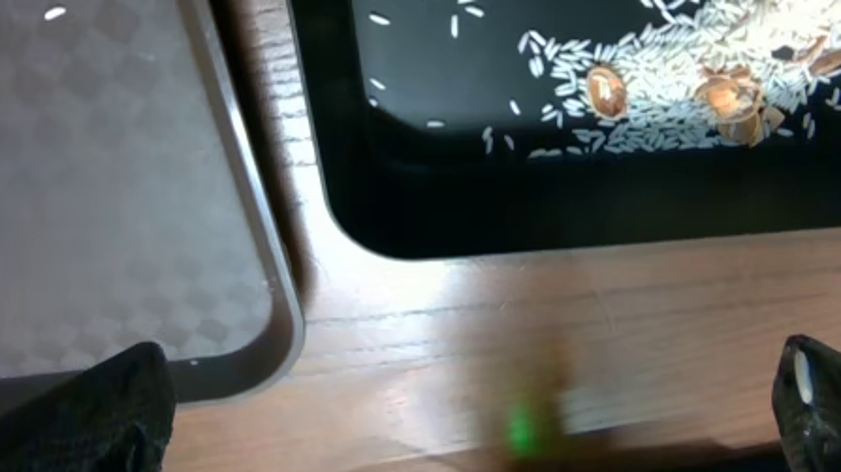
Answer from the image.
Q1. How far ahead of your fingertips is the black tray at pixel 431,200, counting only the way the gripper faces?
A1. About 118 mm

Q2. In the left-right direction, how far is the black tray at pixel 431,200 from the fingers?
A2. 11 mm left

